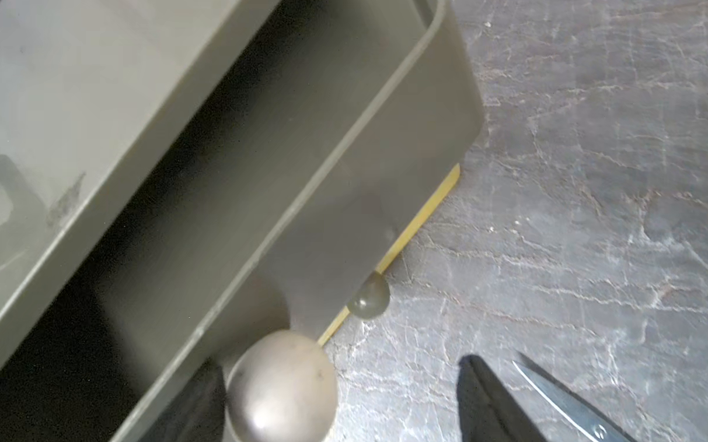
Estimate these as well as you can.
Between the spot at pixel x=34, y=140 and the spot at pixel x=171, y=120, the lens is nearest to the spot at pixel x=171, y=120.
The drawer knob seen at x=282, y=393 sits 9.1 centimetres from the camera.
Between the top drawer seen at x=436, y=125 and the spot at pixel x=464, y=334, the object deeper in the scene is the spot at pixel x=464, y=334.
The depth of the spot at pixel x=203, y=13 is 10.5 centimetres.
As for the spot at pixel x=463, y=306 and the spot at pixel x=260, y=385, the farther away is the spot at pixel x=463, y=306.
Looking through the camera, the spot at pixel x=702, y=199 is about 22.5 centimetres away.
